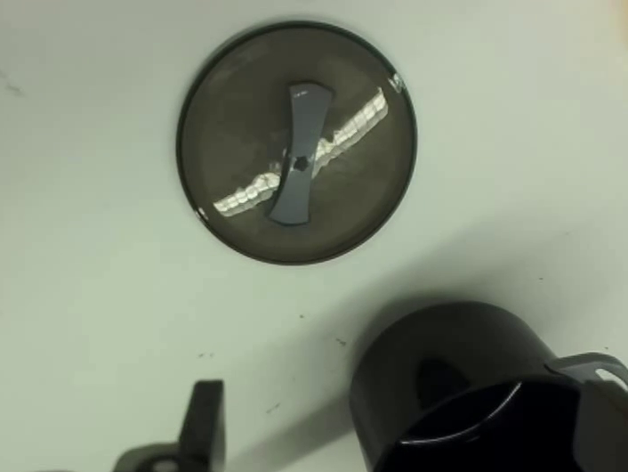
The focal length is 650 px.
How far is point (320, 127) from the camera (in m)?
0.301
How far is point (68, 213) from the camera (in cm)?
31.7
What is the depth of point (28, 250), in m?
0.324
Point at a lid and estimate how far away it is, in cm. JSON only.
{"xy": [296, 145], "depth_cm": 30.5}
